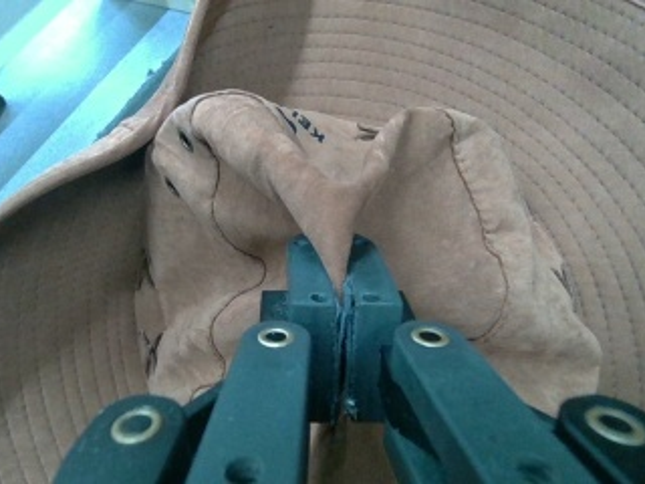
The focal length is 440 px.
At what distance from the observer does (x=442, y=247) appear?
140 mm

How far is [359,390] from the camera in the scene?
85 millimetres

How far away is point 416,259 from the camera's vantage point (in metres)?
0.140

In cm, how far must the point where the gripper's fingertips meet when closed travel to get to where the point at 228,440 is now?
6.4

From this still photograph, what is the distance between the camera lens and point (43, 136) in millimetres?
1487

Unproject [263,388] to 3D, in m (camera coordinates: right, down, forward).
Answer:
(-0.009, 0.021, 0.061)

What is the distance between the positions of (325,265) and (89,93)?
178.3 centimetres

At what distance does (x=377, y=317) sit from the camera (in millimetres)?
82

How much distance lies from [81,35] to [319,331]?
2.129m

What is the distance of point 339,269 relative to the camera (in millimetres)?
94

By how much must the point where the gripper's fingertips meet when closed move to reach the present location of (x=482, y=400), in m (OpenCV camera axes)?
(0.023, 0.014, -0.052)

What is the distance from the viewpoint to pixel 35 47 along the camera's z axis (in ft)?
5.772

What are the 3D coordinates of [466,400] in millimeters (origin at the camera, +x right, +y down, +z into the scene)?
(20, 22, 62)

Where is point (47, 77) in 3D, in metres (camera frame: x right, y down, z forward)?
(-1.100, -0.658, 1.647)

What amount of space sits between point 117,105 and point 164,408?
5.481 ft

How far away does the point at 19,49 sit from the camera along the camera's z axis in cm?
120.5

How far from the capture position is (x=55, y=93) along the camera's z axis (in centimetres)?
159.0
